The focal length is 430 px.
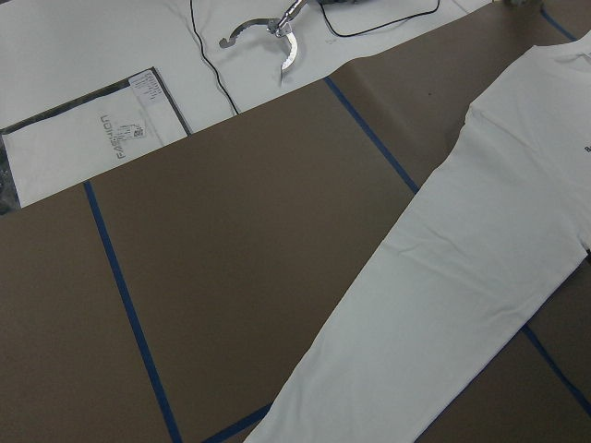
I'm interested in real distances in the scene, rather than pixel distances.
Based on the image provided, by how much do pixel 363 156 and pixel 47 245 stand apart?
1.474ft

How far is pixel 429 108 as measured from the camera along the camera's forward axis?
2.140 feet

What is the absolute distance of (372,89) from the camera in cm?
67.5

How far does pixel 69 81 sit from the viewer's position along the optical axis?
86.3 cm

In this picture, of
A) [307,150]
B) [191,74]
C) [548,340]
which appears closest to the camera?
[548,340]

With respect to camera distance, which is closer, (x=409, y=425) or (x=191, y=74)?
(x=409, y=425)

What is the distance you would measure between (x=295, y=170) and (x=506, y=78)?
0.368 meters

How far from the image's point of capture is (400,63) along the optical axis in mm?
698

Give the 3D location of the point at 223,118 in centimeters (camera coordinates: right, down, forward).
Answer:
(-13.6, -19.7, 80.3)

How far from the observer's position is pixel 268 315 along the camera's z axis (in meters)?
0.516

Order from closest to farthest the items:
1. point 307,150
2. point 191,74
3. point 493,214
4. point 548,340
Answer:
point 548,340
point 493,214
point 307,150
point 191,74

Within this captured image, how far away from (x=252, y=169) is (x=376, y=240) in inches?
7.99

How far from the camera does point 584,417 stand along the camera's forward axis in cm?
44.8

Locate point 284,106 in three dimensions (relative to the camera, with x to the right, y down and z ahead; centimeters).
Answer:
(-1.7, -18.2, 66.7)

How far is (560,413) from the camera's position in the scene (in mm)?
451

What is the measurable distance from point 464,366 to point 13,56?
3.385ft

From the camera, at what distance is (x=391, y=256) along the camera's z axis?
543mm

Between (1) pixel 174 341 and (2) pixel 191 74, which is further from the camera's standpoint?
(2) pixel 191 74

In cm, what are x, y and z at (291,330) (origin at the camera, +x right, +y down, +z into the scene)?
(-0.6, 12.6, 50.6)

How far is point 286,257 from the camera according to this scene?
55.0 cm

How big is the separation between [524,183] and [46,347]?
0.644 m

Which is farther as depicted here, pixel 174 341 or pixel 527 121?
pixel 527 121

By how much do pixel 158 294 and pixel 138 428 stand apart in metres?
0.151
